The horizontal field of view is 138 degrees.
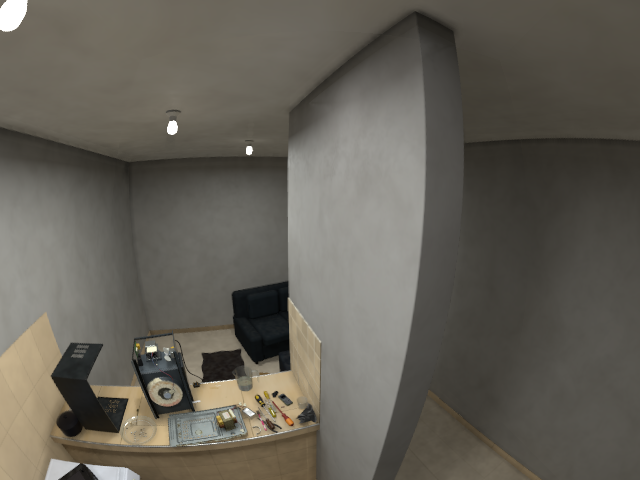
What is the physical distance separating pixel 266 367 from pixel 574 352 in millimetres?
3220

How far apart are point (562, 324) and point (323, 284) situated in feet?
5.54

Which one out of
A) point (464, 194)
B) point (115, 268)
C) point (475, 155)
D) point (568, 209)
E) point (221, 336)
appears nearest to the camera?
point (568, 209)

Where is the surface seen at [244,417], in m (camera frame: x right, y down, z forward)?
(-0.448, 1.054, 1.294)

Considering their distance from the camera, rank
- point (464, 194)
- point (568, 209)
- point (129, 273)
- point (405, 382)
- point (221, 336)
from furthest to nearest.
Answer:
point (221, 336) > point (129, 273) > point (464, 194) > point (568, 209) > point (405, 382)

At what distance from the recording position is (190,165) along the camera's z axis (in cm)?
330.5

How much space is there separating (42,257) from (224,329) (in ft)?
10.31

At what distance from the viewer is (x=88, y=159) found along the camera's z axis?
1.75 m

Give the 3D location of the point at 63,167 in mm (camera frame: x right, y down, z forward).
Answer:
(-1997, -565, 1328)

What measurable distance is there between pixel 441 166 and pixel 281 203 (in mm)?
3495

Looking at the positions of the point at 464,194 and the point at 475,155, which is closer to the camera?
the point at 475,155

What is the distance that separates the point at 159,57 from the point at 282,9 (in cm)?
45.5

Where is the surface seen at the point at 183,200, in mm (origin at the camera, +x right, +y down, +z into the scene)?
(-1909, -552, 3361)

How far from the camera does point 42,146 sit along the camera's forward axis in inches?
39.59

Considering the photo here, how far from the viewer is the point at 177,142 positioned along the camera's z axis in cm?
211.7

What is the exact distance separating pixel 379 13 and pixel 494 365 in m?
2.45

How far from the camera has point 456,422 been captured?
2007 mm

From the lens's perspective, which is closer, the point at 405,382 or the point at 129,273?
the point at 405,382

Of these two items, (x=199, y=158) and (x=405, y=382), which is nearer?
(x=405, y=382)

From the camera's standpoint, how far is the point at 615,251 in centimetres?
87.0

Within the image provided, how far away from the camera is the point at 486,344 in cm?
184.8

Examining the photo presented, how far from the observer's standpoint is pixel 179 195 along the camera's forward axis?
3.33m

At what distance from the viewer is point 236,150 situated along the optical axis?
9.683 feet
